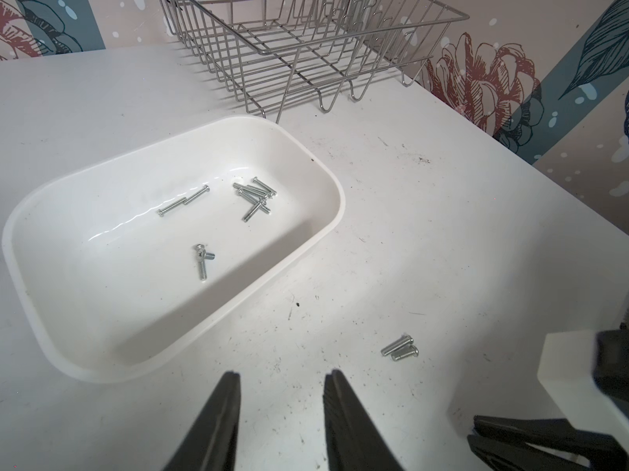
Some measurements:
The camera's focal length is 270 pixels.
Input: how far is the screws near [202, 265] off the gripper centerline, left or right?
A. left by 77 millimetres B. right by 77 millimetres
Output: A.
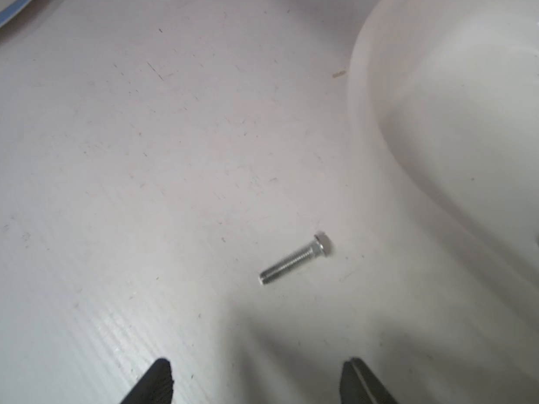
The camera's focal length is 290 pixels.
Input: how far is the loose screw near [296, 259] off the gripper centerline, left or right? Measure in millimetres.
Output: right by 18 millimetres
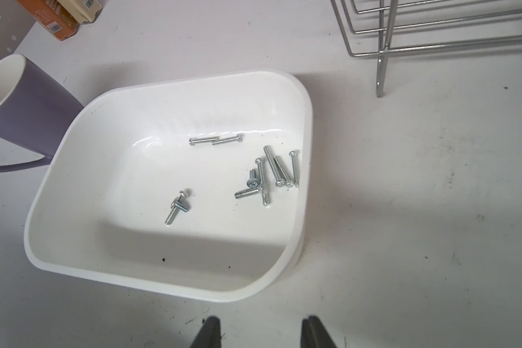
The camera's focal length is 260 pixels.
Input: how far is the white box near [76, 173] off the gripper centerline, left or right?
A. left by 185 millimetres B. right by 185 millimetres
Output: A.
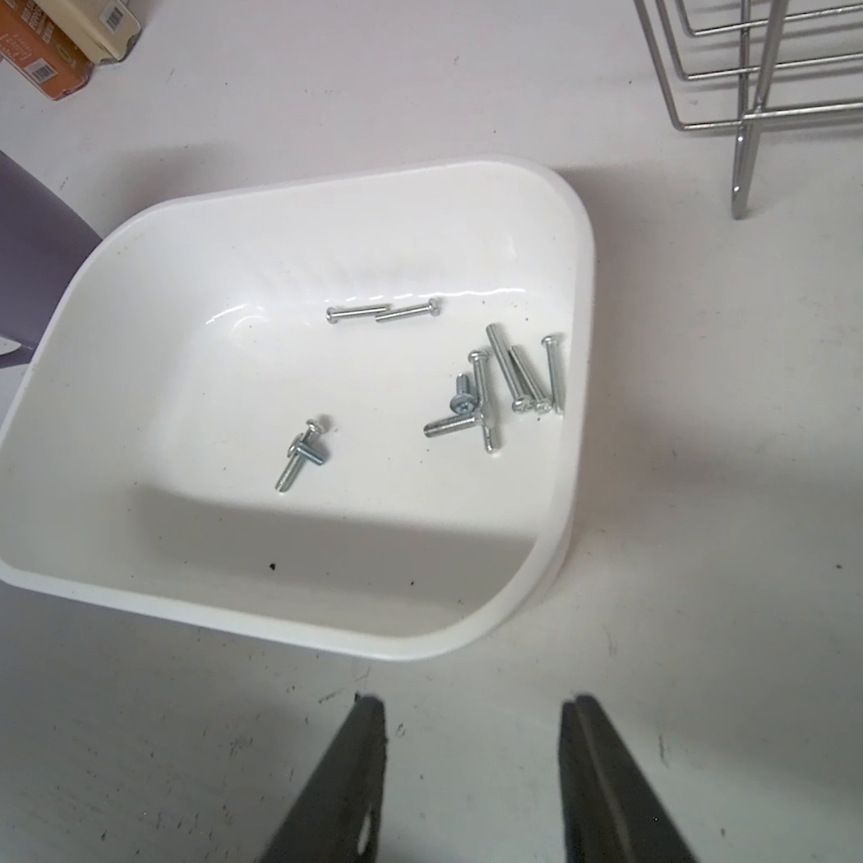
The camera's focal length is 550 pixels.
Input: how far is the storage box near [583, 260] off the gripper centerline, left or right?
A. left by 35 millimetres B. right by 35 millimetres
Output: B.
